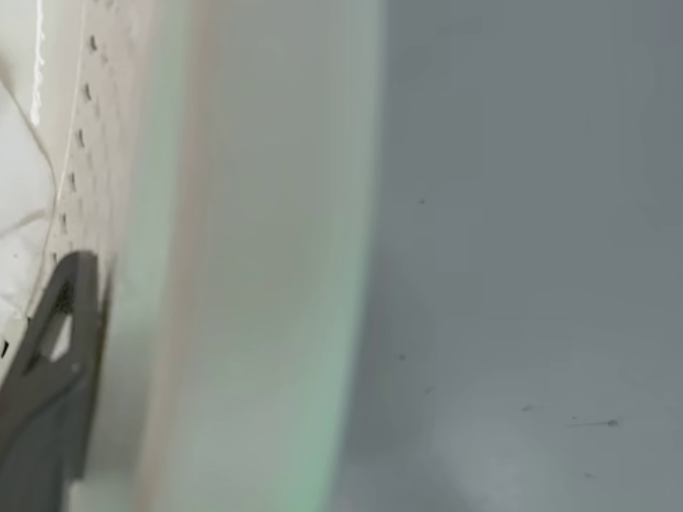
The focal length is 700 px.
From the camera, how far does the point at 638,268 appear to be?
0.327 metres

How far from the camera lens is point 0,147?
0.188 m

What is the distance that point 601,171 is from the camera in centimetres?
31.8

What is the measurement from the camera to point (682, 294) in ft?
1.093
